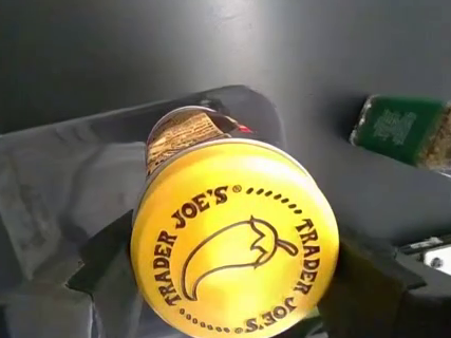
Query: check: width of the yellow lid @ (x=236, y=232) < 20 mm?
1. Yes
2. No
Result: 2. No
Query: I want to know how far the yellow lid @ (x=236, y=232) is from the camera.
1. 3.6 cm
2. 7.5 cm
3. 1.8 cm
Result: 2. 7.5 cm
